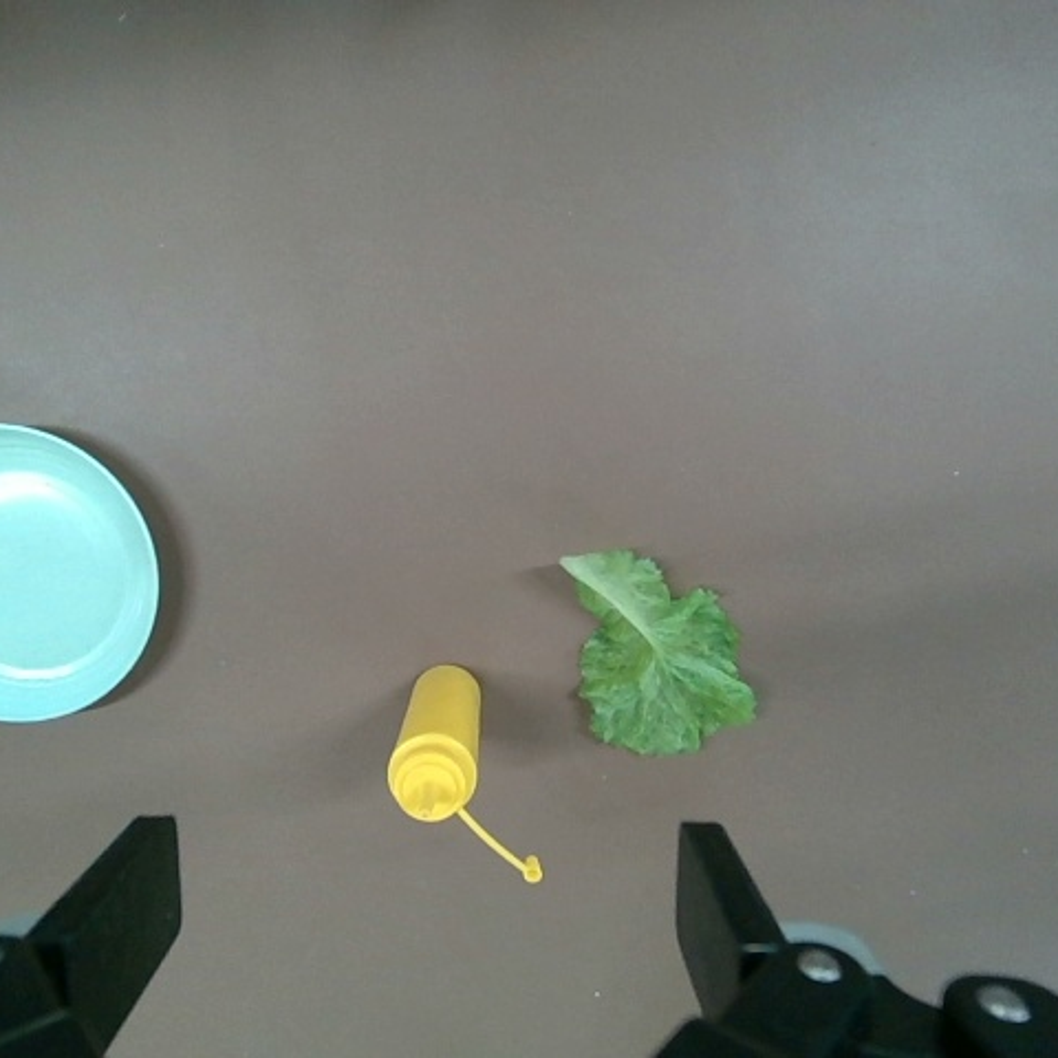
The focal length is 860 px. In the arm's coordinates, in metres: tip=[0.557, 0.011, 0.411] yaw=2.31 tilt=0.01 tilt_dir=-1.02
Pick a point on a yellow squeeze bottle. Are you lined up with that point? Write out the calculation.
Yellow squeeze bottle: pixel (435, 754)
Spot straight below the gripper: (479, 551)
Gap right in the image: about -0.021 m
Gap up in the image: about -0.087 m
Image right, in the arm's axes = (cos(yaw), sin(yaw)) = (cos(2.31), sin(2.31)) = (-0.674, 0.739)
Image up, in the arm's axes = (-sin(yaw), cos(yaw)) = (-0.739, -0.674)
Move = gap right * image right + gap up * image up = -0.021 * (-0.674, 0.739) + (-0.087) * (-0.739, -0.674) = (0.078, 0.043) m
New position = tip + move = (0.557, 0.011) + (0.078, 0.043) = (0.635, 0.054) m
Length of the move = sqrt(0.078^2 + 0.043^2) = 0.089 m
Lined up (within 0.02 m)? 0.089 >= 0.02, so no
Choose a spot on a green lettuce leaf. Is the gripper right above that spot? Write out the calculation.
Green lettuce leaf: pixel (660, 682)
Spot straight below the gripper: (479, 551)
Gap right in the image: about 0.120 m
Gap up in the image: about -0.088 m
Image right, in the arm's axes = (cos(yaw), sin(yaw)) = (cos(2.31), sin(2.31)) = (-0.674, 0.739)
Image up, in the arm's axes = (-sin(yaw), cos(yaw)) = (-0.739, -0.674)
Move = gap right * image right + gap up * image up = 0.120 * (-0.674, 0.739) + (-0.088) * (-0.739, -0.674) = (-0.016, 0.148) m
New position = tip + move = (0.557, 0.011) + (-0.016, 0.148) = (0.541, 0.159) m
Length of the move = sqrt((-0.016)^2 + 0.148^2) = 0.149 m
Lined up (within 0.02 m)? 0.149 >= 0.02, so no
